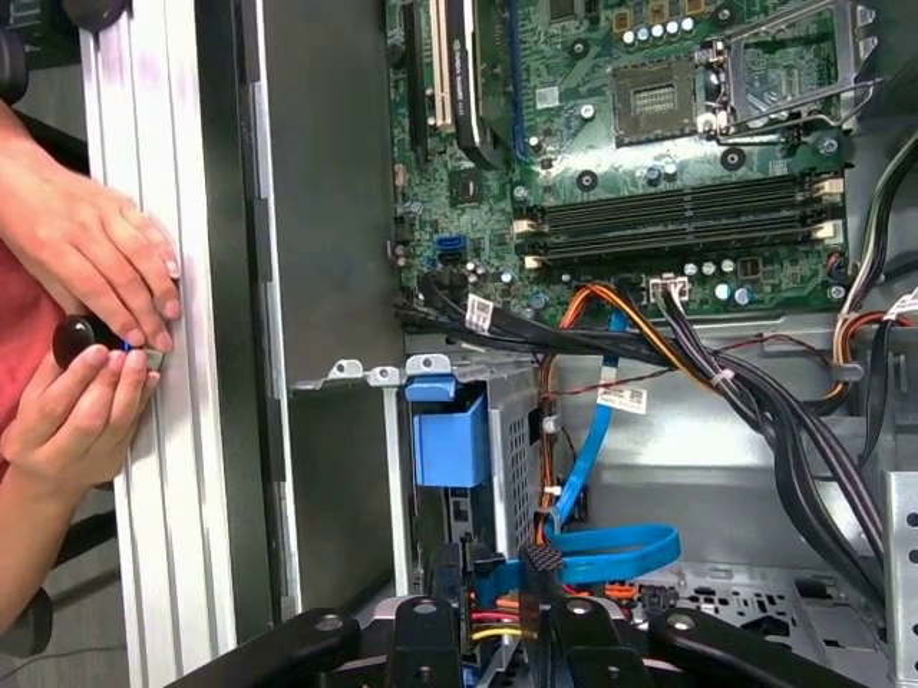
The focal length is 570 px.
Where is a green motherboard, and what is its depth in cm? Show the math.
Location: (562, 164)
Endpoints: (395, 161), (844, 161)
Size in pixels = 844 - 395 = 449 px
True size ≈ 24.7 cm
Distance from the camera = focal length × true size / size in pixels = 570 × 24.7 / 449 = 31.4 cm
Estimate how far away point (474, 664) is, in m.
0.208
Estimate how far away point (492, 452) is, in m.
0.210
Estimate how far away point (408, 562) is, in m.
0.216
